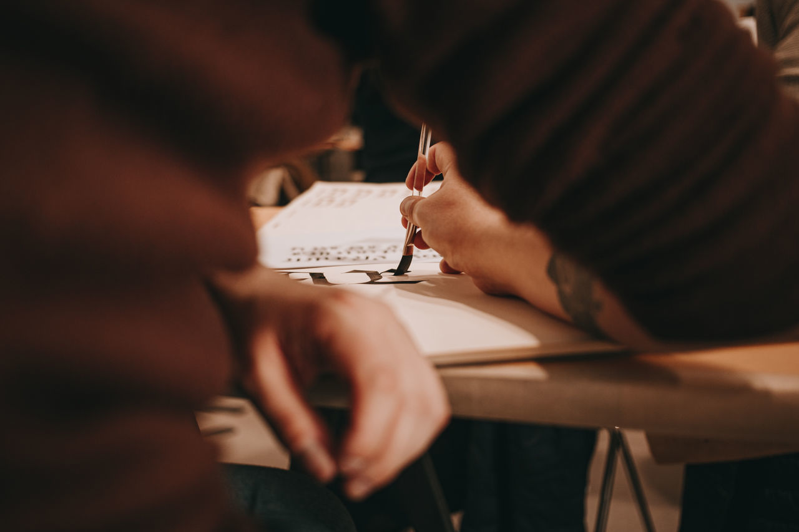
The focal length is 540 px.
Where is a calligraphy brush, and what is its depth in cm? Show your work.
Position in the image: (414, 193)
Opposite edges: (402, 274), (426, 124)
Apparent span = √((426 − 402)² + (274 − 124)²) = 152 px
Actual span ≈ 14.0 cm
Depth = focal length × actual span / apparent span = 540 × 14.0 / 152 = 49.7 cm
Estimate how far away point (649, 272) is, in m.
0.246
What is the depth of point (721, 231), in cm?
23.8
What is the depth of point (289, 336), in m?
0.261
